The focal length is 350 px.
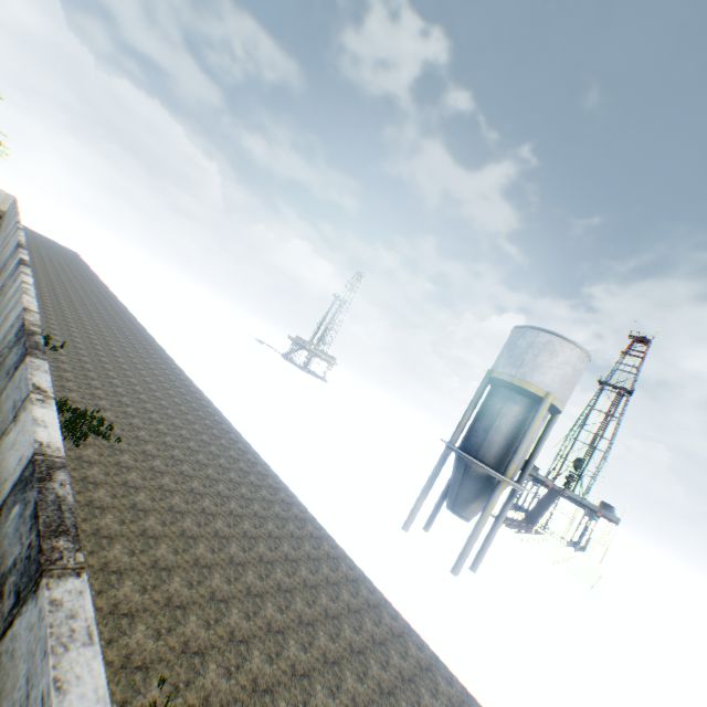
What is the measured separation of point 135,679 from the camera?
5.37 m

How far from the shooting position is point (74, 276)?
3834cm

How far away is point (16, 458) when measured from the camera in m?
3.11

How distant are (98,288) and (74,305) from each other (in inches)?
642

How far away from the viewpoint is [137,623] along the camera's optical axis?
244 inches

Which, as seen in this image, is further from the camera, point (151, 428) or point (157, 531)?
point (151, 428)

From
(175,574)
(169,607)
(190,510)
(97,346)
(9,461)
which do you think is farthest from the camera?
(97,346)

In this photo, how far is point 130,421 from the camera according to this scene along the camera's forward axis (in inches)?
526

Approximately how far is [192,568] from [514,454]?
1464 cm

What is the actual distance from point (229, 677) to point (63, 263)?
5263 cm

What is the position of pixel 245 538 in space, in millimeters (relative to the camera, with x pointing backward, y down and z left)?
(-10320, 5402, 3144)

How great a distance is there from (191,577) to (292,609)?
257 cm

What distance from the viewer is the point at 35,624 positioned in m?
1.82

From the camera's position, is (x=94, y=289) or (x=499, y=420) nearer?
(x=499, y=420)

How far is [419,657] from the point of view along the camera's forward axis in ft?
31.2

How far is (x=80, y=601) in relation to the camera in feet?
6.36

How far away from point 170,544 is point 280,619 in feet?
10.2

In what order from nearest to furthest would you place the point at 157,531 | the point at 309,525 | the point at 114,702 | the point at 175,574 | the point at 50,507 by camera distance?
the point at 50,507, the point at 114,702, the point at 175,574, the point at 157,531, the point at 309,525

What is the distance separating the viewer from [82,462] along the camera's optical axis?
953 centimetres

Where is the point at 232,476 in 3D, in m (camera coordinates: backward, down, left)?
(-13.64, 4.75, 4.67)

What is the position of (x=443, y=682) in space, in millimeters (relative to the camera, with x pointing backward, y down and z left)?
(-9125, 8483, -2324)

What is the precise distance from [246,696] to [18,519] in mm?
5890

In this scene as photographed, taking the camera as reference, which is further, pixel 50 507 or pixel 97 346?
pixel 97 346
